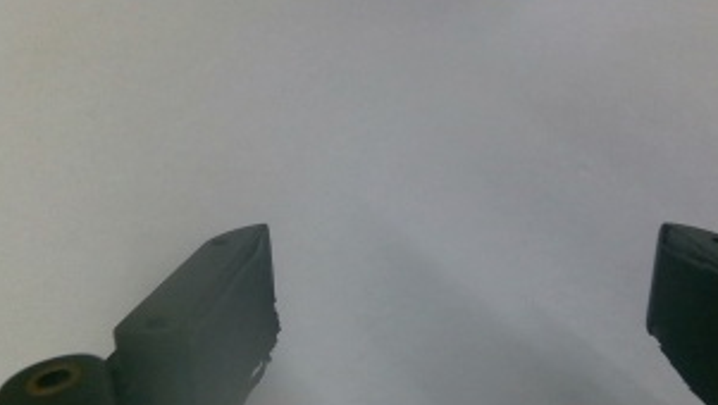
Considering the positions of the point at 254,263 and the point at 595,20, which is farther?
the point at 595,20

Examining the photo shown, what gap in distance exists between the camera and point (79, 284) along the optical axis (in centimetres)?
16.0

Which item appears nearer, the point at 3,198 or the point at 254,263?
the point at 254,263

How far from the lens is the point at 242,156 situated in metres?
0.17

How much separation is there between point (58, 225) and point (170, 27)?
0.09 metres

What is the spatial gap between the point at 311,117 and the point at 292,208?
0.04 meters

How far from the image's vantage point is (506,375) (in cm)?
12.4

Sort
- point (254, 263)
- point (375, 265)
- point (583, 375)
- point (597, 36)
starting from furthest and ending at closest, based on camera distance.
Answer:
point (597, 36) → point (375, 265) → point (583, 375) → point (254, 263)

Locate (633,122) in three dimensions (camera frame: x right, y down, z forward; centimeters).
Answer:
(8.7, -2.5, 15.6)

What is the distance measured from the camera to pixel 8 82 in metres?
0.21

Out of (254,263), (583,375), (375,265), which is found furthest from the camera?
(375,265)

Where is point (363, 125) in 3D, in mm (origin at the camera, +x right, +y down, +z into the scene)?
(2, -25, 173)

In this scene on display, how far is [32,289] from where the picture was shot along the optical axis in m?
0.16

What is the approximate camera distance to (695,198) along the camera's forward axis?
0.14 m

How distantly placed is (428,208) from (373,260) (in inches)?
0.89

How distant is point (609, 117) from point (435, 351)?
0.305 feet

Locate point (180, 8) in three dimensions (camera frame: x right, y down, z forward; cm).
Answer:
(-7.2, -7.9, 22.2)

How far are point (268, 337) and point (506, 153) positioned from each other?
0.10 metres

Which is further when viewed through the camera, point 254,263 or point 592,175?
point 592,175

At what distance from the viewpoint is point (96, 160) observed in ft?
0.60

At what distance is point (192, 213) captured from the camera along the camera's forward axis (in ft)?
0.55

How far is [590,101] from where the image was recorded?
0.16 m

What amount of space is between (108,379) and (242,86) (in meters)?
0.14
